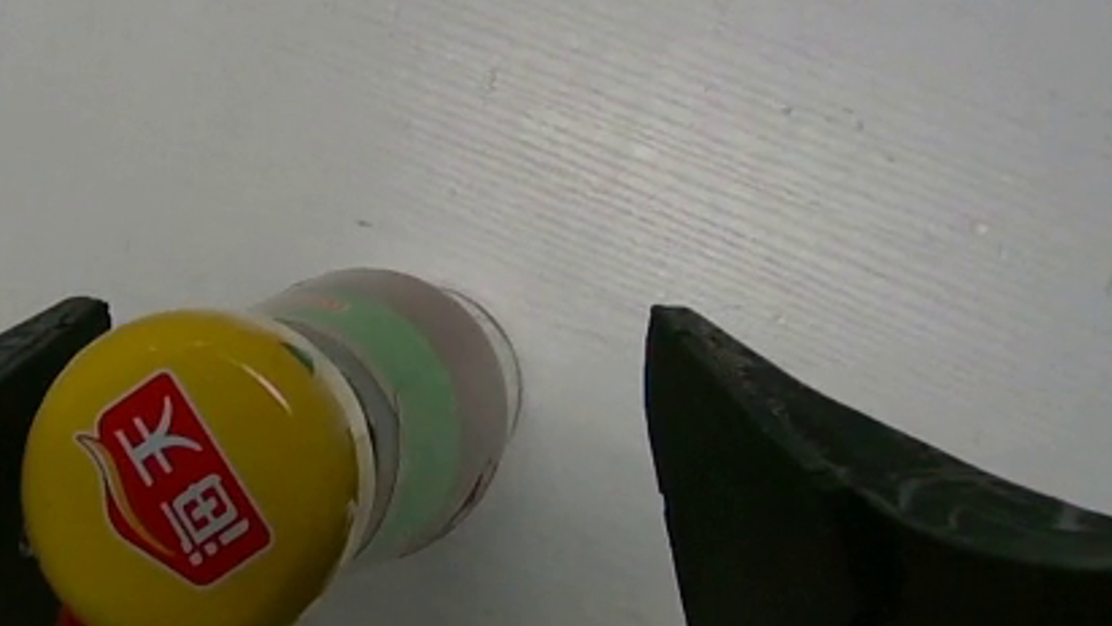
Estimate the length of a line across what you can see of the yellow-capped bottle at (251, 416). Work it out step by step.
Real size ~ 2.8 cm
Edges: (188, 311), (342, 568)
Apparent size = sqrt((342 - 188)**2 + (568 - 311)**2) = 300 px
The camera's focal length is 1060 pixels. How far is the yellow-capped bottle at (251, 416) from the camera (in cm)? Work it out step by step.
Depth = focal length * real size / apparent size = 1060 * 2.8 / 300 = 9.9 cm
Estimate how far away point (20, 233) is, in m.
0.303
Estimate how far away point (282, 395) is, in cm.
9.8
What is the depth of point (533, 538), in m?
0.275
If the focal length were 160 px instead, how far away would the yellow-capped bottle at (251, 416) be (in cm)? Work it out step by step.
Depth = focal length * real size / apparent size = 160 * 2.8 / 300 = 1.5 cm
